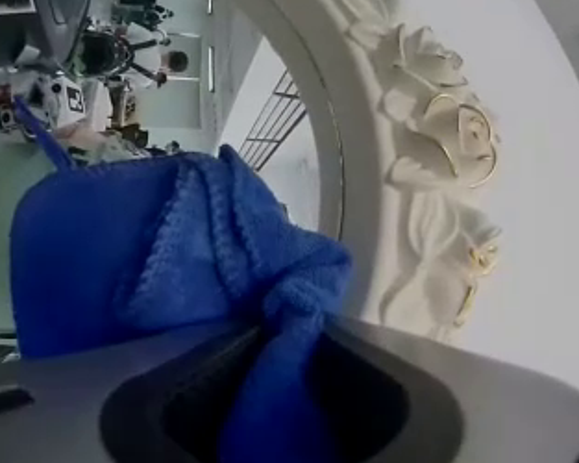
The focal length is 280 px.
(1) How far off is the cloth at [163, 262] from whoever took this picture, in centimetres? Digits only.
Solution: 10.2
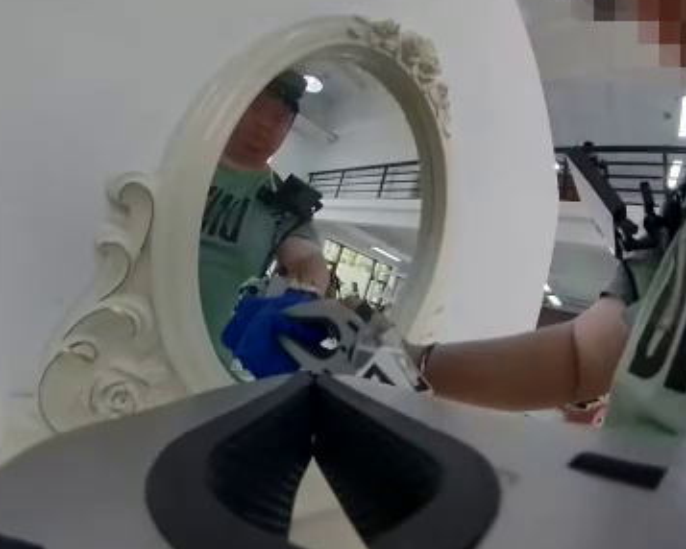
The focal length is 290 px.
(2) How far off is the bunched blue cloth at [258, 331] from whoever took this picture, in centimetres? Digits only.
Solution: 35.6
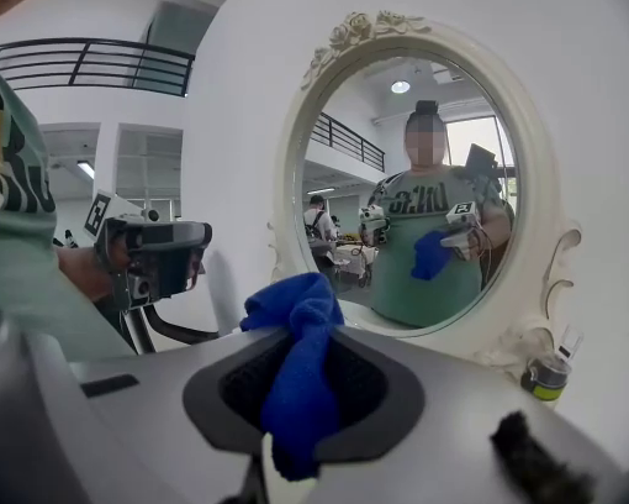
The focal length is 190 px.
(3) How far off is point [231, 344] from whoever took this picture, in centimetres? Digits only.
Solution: 7.9
